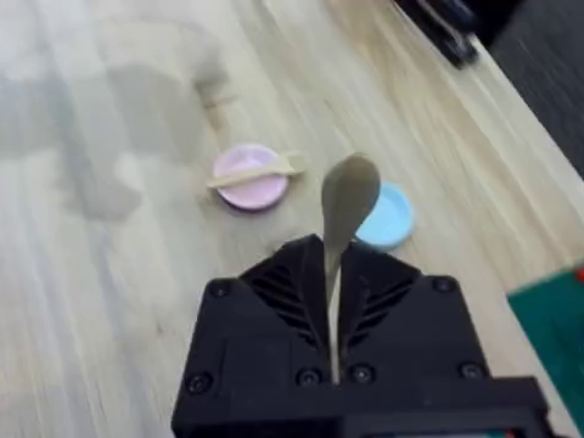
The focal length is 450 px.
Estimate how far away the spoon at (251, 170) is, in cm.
52.2
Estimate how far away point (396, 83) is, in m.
0.59
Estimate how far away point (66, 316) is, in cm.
41.4
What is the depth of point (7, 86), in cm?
50.8
